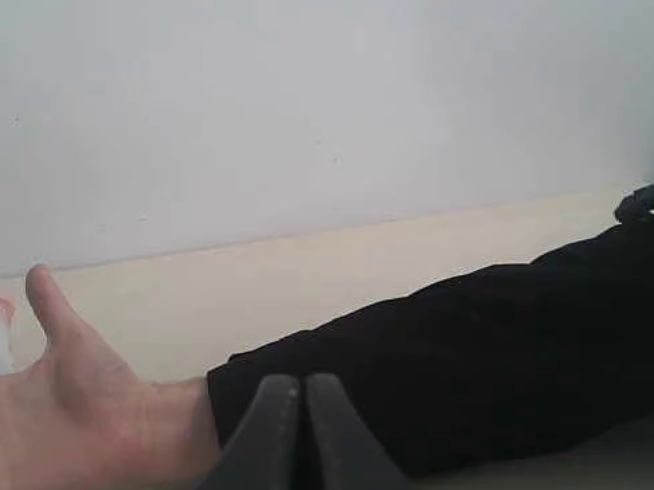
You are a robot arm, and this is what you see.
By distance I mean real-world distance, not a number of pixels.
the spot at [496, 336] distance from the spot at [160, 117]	42 centimeters
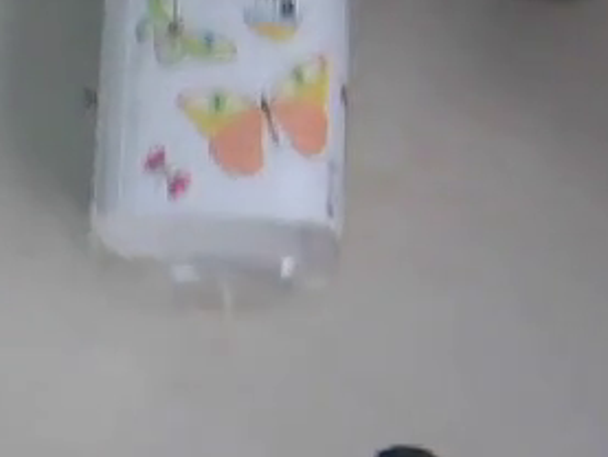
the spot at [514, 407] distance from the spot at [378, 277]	5 centimeters
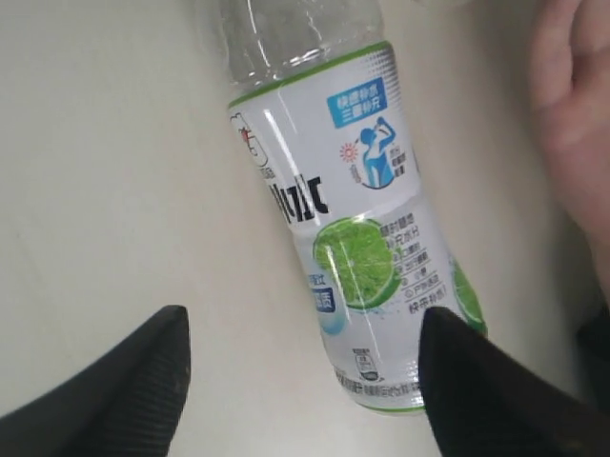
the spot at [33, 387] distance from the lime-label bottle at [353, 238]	17 centimeters
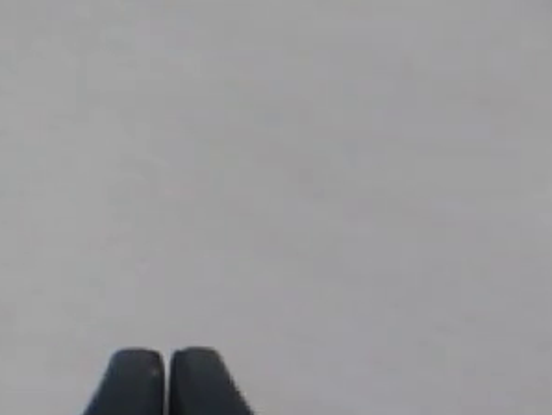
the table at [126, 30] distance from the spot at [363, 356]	21 centimeters
